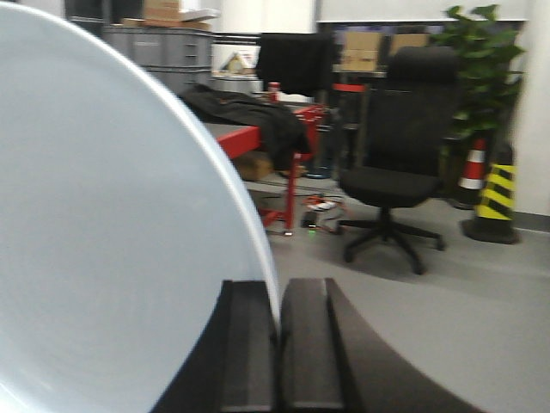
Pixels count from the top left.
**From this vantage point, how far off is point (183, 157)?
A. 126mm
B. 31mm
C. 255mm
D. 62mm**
A

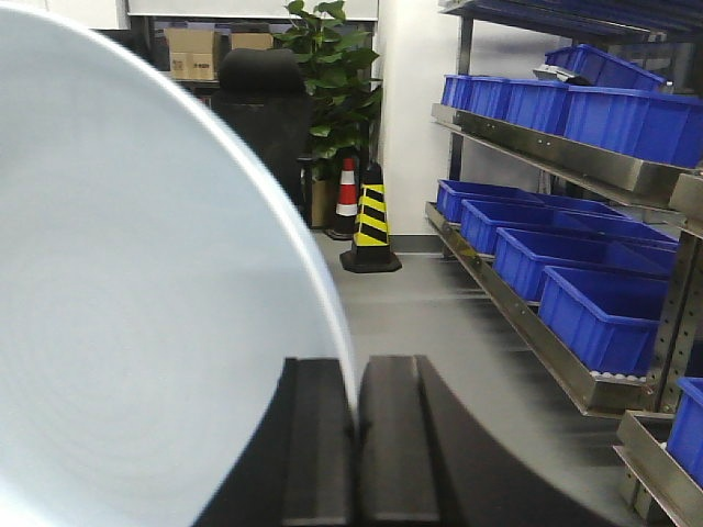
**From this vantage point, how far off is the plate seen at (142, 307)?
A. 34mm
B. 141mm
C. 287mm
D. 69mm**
B

